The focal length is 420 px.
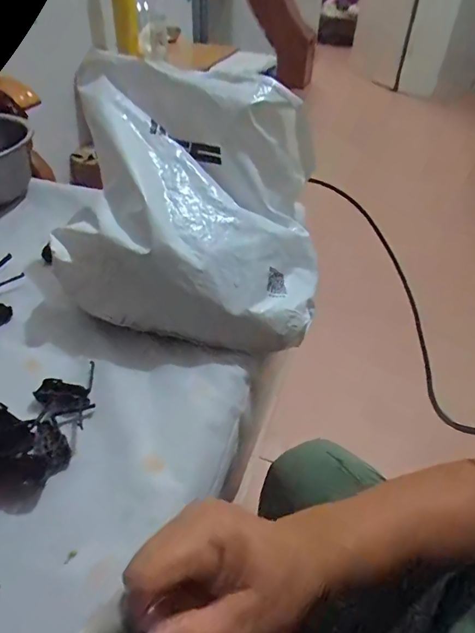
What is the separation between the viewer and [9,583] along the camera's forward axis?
28.0 cm

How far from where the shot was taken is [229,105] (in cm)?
45.6

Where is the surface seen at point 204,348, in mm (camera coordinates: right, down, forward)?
(-35, 34, 443)

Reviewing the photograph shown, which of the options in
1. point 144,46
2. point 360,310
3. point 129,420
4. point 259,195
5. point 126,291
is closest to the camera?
point 129,420

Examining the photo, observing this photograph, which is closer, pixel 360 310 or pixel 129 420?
pixel 129 420

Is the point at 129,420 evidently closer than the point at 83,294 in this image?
Yes

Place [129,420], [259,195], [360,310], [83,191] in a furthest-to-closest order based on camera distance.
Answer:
[360,310] → [83,191] → [259,195] → [129,420]

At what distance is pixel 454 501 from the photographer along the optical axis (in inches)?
10.95

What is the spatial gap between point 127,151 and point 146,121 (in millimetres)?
60

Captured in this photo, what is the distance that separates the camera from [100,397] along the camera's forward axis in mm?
386

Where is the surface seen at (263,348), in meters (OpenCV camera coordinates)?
(0.027, 0.033, 0.436)

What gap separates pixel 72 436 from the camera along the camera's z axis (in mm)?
358

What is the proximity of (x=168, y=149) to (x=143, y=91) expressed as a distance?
9.5 cm

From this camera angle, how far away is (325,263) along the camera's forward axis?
80.6 cm

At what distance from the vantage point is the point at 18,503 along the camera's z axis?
0.32 metres

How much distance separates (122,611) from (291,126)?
482mm

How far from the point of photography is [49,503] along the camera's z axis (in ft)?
1.04

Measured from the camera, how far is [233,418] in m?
0.39

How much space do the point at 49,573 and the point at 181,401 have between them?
0.16 meters

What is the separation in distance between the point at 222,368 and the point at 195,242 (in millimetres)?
126

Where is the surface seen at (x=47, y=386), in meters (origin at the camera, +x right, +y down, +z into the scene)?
(-0.175, 0.065, 0.388)

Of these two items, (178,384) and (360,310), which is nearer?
(178,384)

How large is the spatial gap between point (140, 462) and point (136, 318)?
15.1 centimetres
